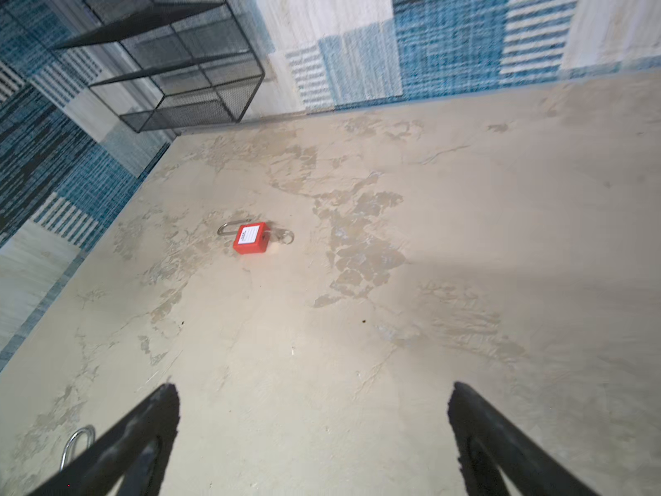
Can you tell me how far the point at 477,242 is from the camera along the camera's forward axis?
0.999 feet

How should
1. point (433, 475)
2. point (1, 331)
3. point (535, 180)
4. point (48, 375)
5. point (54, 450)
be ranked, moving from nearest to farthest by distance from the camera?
point (433, 475) < point (535, 180) < point (54, 450) < point (48, 375) < point (1, 331)

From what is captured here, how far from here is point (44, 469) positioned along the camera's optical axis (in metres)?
0.337

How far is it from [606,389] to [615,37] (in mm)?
389

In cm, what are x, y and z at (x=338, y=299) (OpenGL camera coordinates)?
(0.7, -5.5, -32.3)

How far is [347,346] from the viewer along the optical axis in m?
0.294

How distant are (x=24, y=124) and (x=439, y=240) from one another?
78.8cm

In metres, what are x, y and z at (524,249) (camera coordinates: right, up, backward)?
(0.189, -0.002, -0.285)

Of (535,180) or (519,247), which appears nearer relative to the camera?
(519,247)

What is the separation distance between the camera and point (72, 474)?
5.7cm

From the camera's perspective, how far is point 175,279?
17.10 inches

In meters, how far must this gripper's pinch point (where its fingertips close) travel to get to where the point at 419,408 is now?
0.190

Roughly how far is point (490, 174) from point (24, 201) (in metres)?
0.829

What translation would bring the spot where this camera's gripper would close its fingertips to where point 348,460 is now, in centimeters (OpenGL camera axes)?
(2.1, -12.2, -14.9)

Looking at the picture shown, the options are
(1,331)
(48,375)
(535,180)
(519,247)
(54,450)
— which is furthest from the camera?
(1,331)

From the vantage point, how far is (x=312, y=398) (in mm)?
278

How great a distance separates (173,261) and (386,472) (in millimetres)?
415

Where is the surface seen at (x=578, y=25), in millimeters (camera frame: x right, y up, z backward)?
(303, 255, -357)

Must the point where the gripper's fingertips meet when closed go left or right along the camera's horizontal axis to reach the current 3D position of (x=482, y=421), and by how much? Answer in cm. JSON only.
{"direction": "right", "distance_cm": 4.9}

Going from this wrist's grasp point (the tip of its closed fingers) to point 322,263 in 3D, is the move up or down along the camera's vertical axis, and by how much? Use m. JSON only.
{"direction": "up", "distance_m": 0.031}

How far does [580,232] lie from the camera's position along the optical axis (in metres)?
0.277

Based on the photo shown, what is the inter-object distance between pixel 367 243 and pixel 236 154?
372mm

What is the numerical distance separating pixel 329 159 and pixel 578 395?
0.383m

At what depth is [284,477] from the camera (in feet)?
0.826

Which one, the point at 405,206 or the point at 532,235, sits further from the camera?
the point at 405,206

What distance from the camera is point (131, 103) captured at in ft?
2.239

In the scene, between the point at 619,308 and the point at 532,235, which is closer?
the point at 619,308
